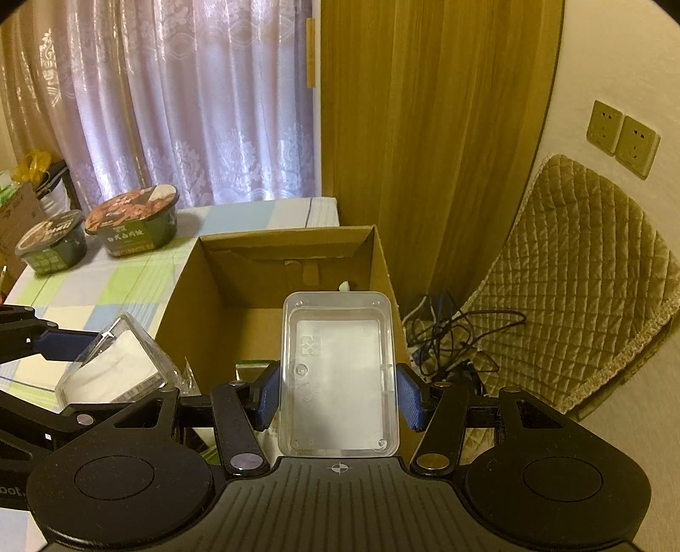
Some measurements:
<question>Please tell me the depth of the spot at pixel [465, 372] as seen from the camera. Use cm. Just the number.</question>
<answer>67.4</answer>
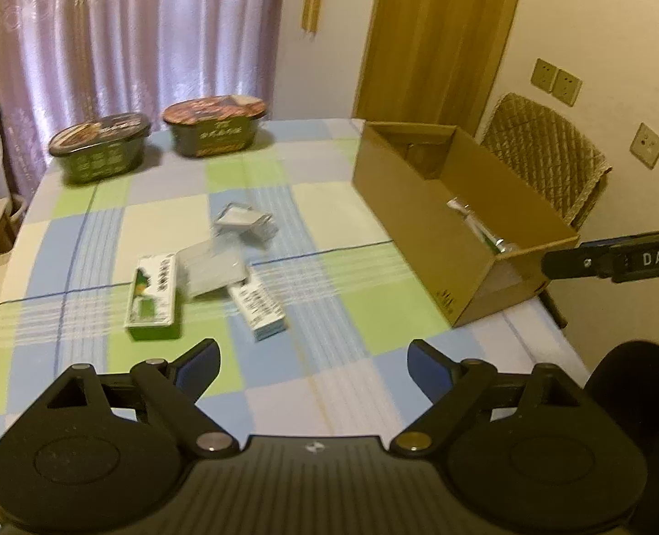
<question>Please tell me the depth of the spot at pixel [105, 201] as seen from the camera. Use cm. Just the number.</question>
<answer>48.2</answer>
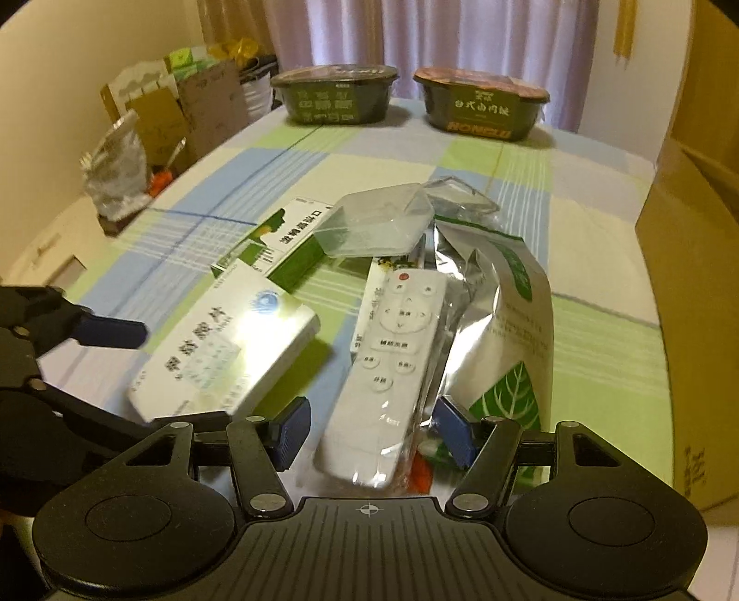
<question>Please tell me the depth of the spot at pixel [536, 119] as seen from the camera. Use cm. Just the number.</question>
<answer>42.0</answer>
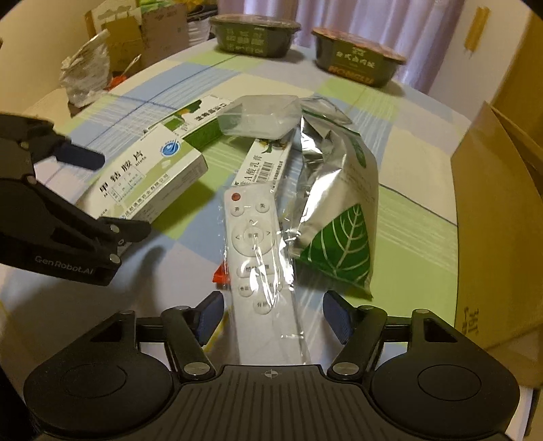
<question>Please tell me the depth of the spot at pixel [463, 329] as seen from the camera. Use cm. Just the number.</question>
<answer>16.8</answer>
